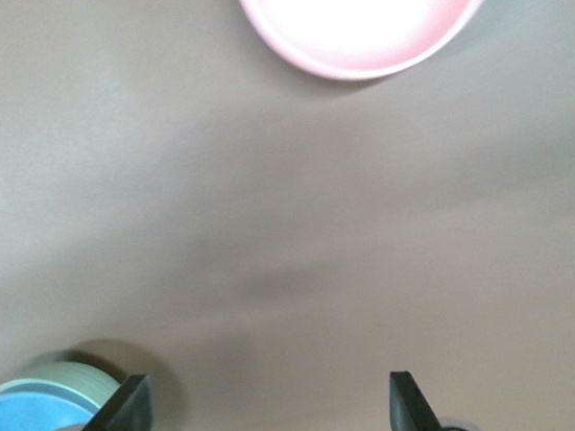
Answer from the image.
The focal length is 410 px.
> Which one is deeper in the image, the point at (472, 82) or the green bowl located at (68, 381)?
the green bowl located at (68, 381)
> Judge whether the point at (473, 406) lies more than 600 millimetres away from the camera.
no
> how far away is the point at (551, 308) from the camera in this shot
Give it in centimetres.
30.4 centimetres
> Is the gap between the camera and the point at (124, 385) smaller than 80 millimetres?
no
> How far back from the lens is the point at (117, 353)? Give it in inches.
14.9 inches
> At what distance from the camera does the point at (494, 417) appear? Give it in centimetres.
34.2 centimetres
